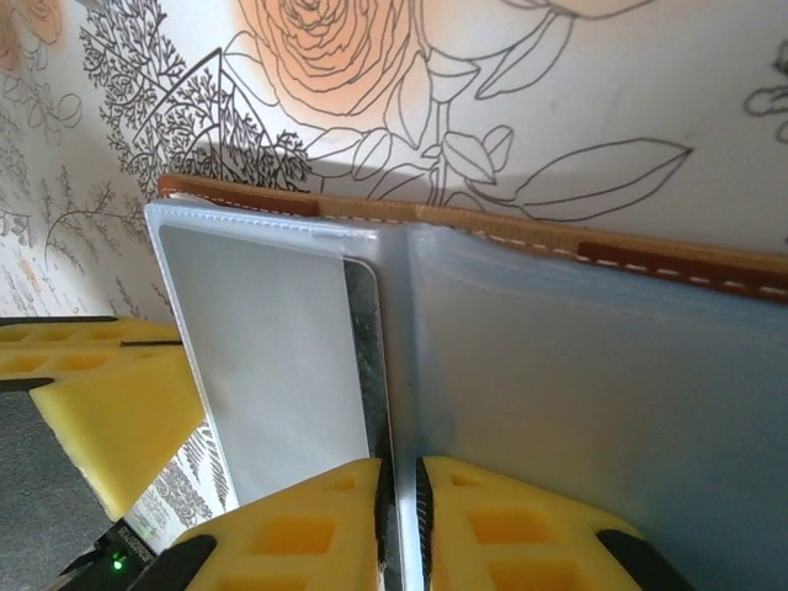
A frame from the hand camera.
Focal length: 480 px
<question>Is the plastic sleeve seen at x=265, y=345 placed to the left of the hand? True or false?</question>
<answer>True</answer>
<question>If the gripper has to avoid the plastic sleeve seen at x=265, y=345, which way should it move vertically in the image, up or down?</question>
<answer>Down</answer>
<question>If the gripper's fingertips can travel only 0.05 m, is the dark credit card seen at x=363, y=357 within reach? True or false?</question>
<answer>True</answer>
